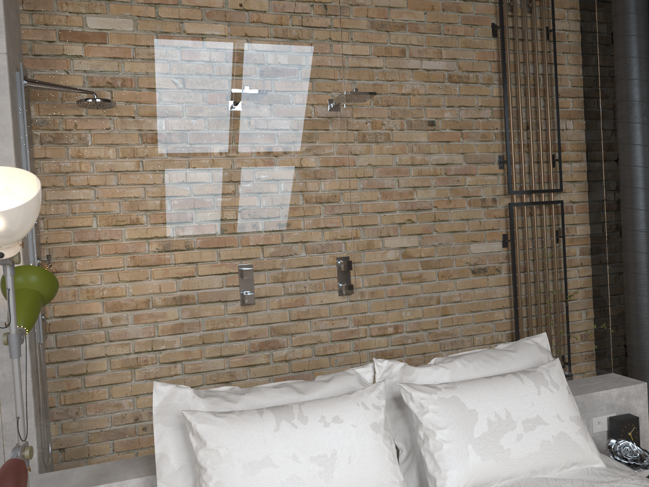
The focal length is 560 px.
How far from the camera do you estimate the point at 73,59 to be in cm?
211

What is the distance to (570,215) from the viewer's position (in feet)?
9.32

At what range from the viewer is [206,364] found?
7.46 feet

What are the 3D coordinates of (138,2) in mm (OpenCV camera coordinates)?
(-721, -935, 2180)

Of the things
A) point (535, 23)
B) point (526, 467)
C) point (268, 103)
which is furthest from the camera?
point (535, 23)

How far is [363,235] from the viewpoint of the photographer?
249cm

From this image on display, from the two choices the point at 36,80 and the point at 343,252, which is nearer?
the point at 36,80

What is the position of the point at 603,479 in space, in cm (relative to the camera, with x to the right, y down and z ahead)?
(99, 84, 200)

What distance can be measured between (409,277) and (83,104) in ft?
5.01

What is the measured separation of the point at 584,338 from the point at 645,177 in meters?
1.26

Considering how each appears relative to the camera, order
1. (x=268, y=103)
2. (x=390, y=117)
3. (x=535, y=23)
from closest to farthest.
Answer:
(x=268, y=103) < (x=390, y=117) < (x=535, y=23)

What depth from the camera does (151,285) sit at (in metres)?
2.20

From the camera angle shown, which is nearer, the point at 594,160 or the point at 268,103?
the point at 268,103

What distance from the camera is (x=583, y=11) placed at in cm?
286

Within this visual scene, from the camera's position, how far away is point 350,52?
8.07 feet

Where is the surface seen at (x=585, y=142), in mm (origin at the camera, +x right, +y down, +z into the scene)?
(1330, -515, 2866)

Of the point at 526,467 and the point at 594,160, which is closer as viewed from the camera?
the point at 526,467

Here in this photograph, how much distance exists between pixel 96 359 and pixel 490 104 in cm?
207

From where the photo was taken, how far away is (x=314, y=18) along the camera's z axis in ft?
7.89

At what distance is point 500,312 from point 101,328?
1794 mm

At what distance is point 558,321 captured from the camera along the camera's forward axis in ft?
9.26

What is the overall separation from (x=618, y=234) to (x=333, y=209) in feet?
8.28

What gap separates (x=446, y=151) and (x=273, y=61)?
0.89 metres
